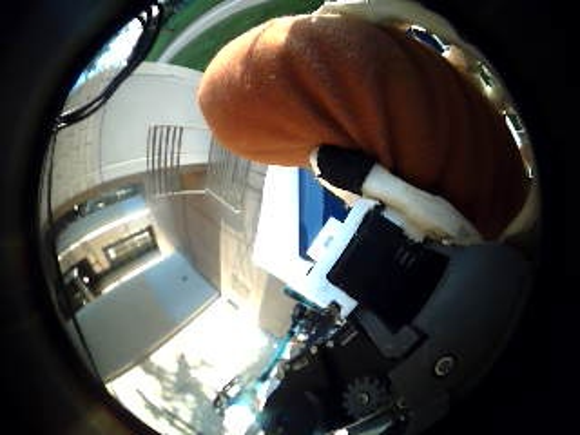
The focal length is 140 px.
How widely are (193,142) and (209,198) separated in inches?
37.60

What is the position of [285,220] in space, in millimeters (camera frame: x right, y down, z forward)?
(-8, 14, 310)

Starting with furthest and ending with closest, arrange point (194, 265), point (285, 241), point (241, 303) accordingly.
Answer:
point (194, 265), point (241, 303), point (285, 241)

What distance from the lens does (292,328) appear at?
0.658 m

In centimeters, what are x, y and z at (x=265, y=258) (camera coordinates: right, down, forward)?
(-6.7, 12.6, 38.1)

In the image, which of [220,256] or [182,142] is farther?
[220,256]

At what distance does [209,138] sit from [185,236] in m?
2.563

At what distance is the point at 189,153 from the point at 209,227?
4.351 ft

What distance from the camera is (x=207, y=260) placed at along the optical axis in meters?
2.408

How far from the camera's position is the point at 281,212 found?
30.8cm

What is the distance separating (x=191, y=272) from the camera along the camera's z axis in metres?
2.854

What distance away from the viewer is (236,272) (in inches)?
79.82

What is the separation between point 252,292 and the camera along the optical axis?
2.020 meters

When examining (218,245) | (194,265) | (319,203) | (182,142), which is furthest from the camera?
(194,265)

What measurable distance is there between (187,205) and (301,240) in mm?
2704

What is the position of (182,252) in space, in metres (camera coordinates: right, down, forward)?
(-2.879, 1.041, 3.038)

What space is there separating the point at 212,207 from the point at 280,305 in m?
1.735

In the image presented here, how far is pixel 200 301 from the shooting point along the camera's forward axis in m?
2.429

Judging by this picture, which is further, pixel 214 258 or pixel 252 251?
pixel 214 258

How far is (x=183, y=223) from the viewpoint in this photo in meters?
2.469

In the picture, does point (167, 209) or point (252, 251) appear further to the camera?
point (167, 209)

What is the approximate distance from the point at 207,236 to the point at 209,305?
1773mm

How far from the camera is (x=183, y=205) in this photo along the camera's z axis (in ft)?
7.291
